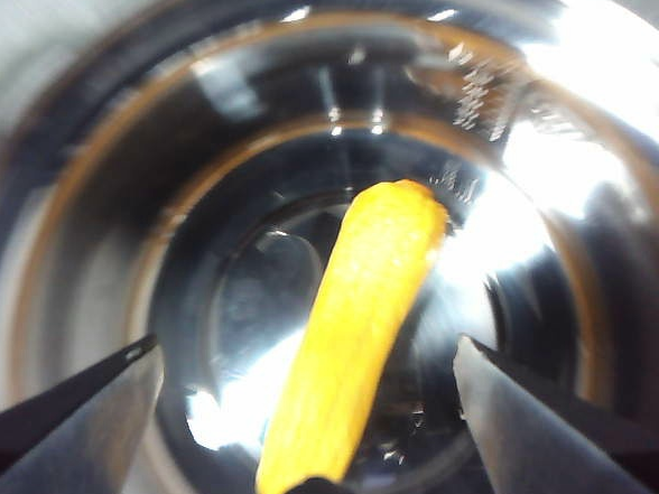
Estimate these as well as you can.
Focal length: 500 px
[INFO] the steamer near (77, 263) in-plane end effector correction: Left: 8.3 centimeters and up: 0.2 centimeters
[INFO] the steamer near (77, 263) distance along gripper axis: 5.3 centimeters
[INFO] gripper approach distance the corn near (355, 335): 3.5 centimeters
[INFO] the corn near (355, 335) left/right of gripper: Right
